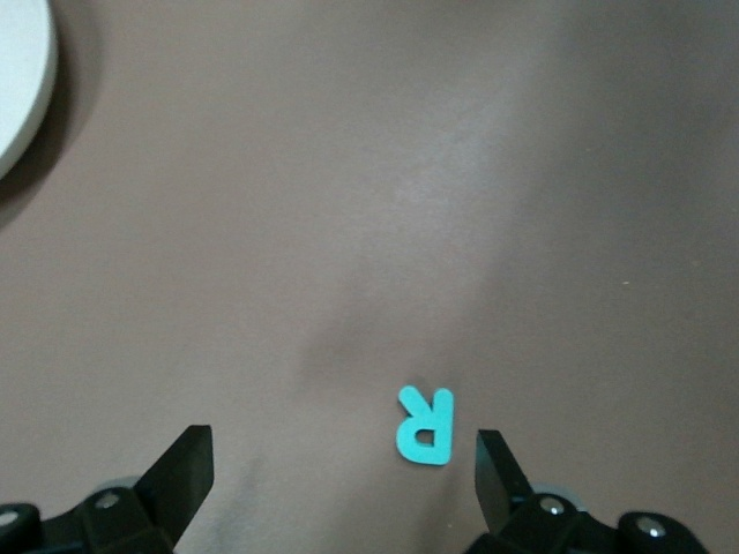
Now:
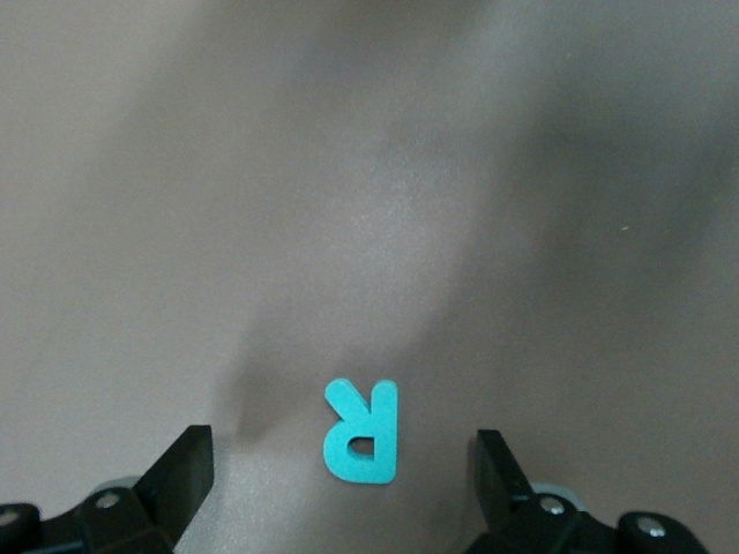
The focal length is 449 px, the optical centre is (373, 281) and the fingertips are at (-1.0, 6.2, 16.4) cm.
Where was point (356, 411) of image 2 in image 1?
[421, 410]
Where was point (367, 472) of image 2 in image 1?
[429, 455]
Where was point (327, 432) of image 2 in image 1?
[399, 425]
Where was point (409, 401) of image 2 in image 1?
[461, 405]
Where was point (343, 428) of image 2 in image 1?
[411, 422]
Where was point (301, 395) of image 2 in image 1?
[380, 396]
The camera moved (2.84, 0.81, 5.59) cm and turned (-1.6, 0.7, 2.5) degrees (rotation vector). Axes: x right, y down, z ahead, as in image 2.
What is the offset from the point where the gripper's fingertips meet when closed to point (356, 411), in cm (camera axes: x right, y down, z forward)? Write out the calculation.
Same point in image 1: (421, 410)
Lens distortion: small
With the camera's turn undone = (421, 410) rotated by (1.6, -0.7, -2.5) degrees = (420, 394)
Parallax in x = 420 - 356 = 64 px
Pixels from centre = 420 - 373 = 47 px
Depth = (focal length * move right - pixels from centre * move ahead) / parallax = (449 * 2.84 - 47 * 5.59) / 64 = (1275.16 - 262.73) / 64 = 1012.43 / 64 = 15.8 cm
Right of the camera = (x - centre x) * depth / focal length = (356 - 373) * 15.8 / 449 = -0.6 cm
Down from the camera = (y - centre y) * depth / focal length = (411 - 281) * 15.8 / 449 = 4.6 cm
From the fingertips = (right, down, depth) - fingertips = (-0.6, 4.6, 15.8) - (-1.0, 6.2, 16.4) = (0.4, -1.6, -0.6) cm
Between the fingers? maybe
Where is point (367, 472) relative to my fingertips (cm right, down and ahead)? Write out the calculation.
Same point in image 1: (429, 455)
Lens distortion: small
With the camera's turn undone = (429, 455) rotated by (1.6, -0.7, -2.5) degrees = (430, 438)
Parallax in x = 430 - 367 = 63 px
Pixels from centre = 430 - 373 = 57 px
Depth = (focal length * move right - pixels from centre * move ahead) / parallax = (449 * 2.84 - 57 * 5.59) / 63 = (1275.16 - 318.63) / 63 = 956.53 / 63 = 15.2 cm
Right of the camera = (x - centre x) * depth / focal length = (367 - 373) * 15.2 / 449 = -0.2 cm
Down from the camera = (y - centre y) * depth / focal length = (472 - 281) * 15.2 / 449 = 6.5 cm
From the fingertips = (right, down, depth) - fingertips = (-0.2, 6.5, 15.2) - (-1.0, 6.2, 16.4) = (0.8, 0.3, -1.2) cm
Between the fingers? yes
